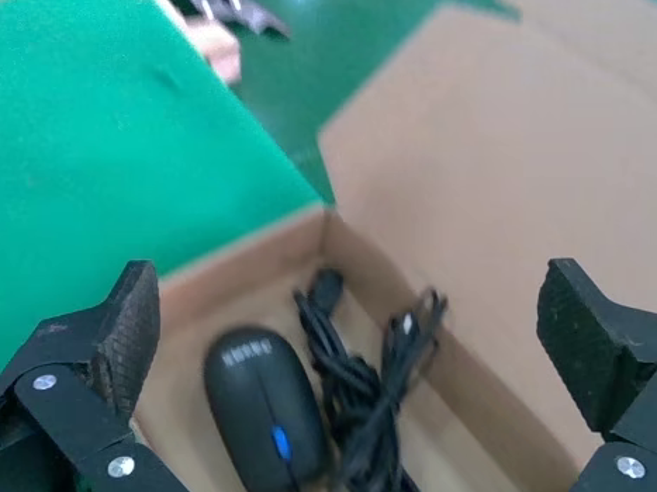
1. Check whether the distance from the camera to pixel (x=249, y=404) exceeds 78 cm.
No.
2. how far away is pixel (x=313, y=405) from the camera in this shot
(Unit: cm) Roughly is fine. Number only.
36
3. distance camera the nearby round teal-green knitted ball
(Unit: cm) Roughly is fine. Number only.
Can't see any nearby round teal-green knitted ball.
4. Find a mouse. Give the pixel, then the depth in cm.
(x=262, y=405), 35 cm
